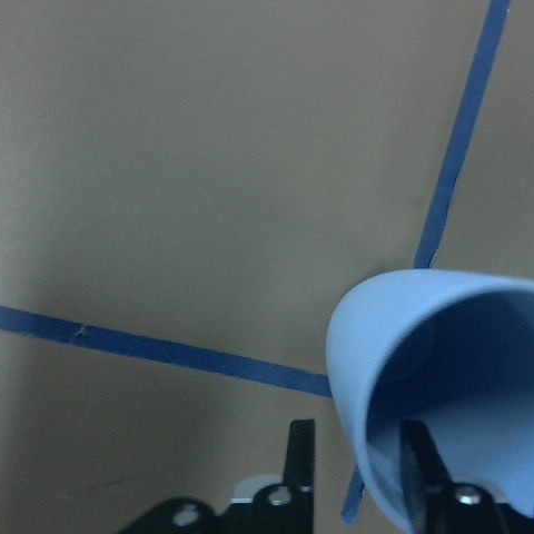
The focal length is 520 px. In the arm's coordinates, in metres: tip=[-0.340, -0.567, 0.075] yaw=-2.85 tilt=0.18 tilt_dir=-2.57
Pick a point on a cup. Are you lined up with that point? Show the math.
Cup: pixel (507, 367)
Going straight down, the gripper lands at: (356, 454)
Error right in the image ≈ 0.070 m
Error up in the image ≈ 0.014 m
Image right, in the arm's axes = (cos(yaw), sin(yaw)) = (cos(-2.85), sin(-2.85)) = (-0.958, -0.287)
Image up, in the arm's axes = (-sin(yaw), cos(yaw)) = (0.287, -0.958)
Move = error right × image right + error up × image up = 0.070 × (-0.958, -0.287) + 0.014 × (0.287, -0.958) = (-0.063, -0.034) m
Target = tip + move = (-0.340, -0.567) + (-0.063, -0.034) = (-0.403, -0.601) m
Length of the move = √((-0.063)² + (-0.034)²) = 0.072 m
Lined up (within 0.02 m)? 0.072 ≥ 0.02, so no
